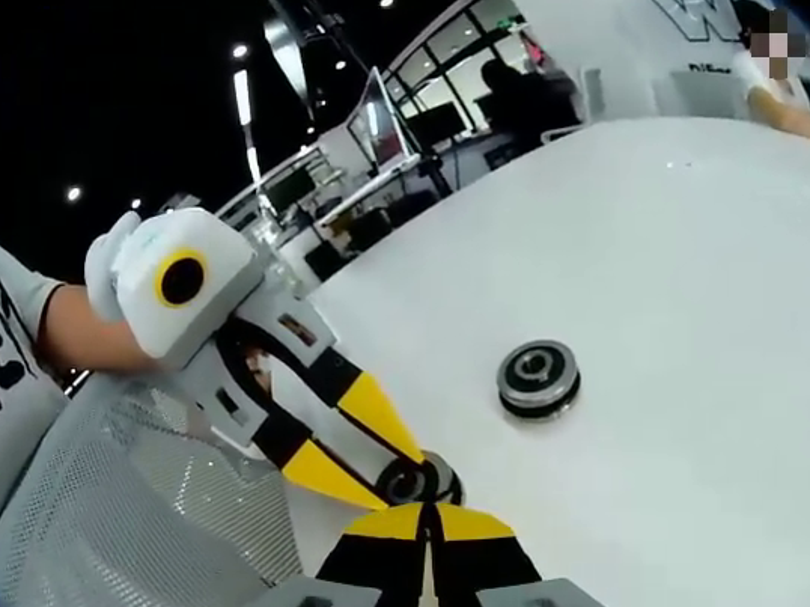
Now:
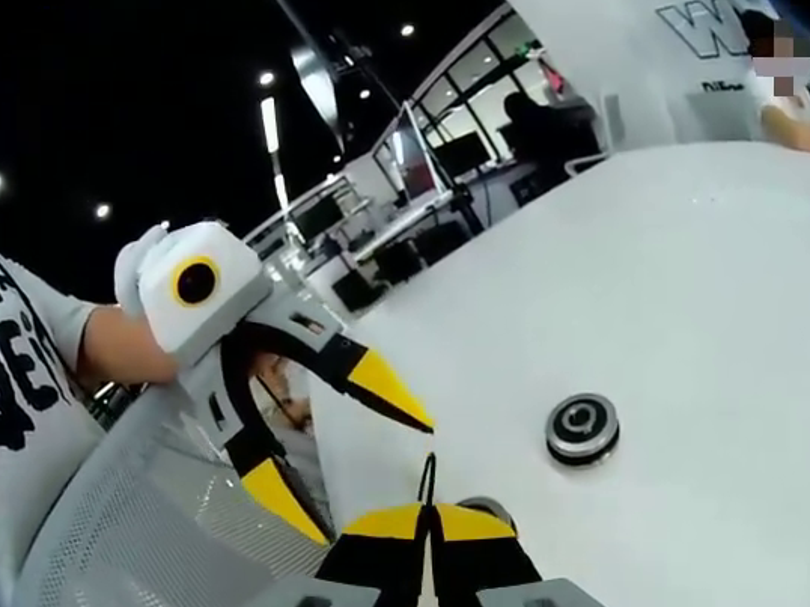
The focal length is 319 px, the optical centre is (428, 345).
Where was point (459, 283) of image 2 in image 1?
[423, 244]
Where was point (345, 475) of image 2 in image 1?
hidden
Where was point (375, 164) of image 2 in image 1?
[349, 135]
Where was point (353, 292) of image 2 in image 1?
[324, 263]
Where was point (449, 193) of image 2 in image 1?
[416, 156]
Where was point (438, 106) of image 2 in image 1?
[415, 77]
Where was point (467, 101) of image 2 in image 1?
[445, 73]
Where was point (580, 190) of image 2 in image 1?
[553, 156]
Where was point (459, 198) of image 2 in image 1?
[428, 162]
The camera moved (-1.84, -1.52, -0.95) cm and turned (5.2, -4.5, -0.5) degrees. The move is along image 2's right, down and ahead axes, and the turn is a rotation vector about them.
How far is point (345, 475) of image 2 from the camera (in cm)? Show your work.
Same point in image 1: hidden, so can't triangulate
Depth ≈ 25.3 cm
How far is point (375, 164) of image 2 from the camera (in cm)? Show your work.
Same point in image 1: (349, 135)
Lens distortion: too large to triangulate
Depth ≈ 438.2 cm
